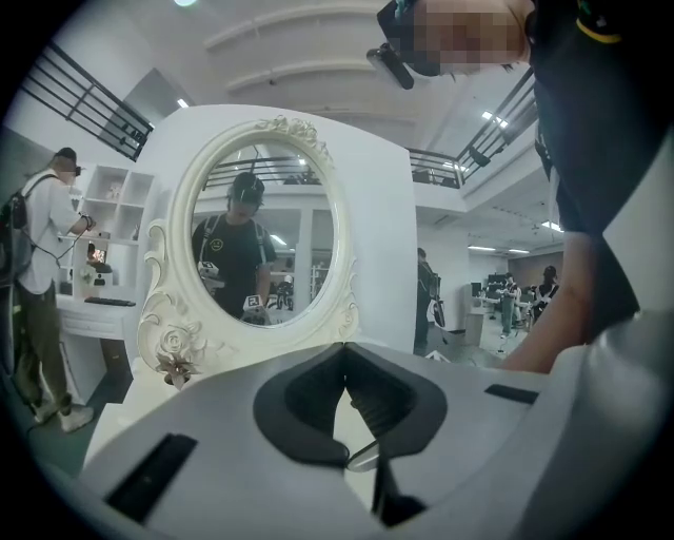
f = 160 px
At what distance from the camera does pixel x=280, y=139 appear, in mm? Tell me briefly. Pixel x=280, y=139 sits 405 mm from the camera.
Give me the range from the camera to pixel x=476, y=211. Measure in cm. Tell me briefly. The camera sees pixel x=476, y=211 at a depth of 244.5 cm.
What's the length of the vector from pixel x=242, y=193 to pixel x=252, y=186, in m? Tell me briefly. Straight-line distance, pixel x=242, y=193 to pixel x=252, y=186: 0.041 m.
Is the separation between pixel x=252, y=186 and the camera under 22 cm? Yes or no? no
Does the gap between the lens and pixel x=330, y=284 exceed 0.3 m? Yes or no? yes
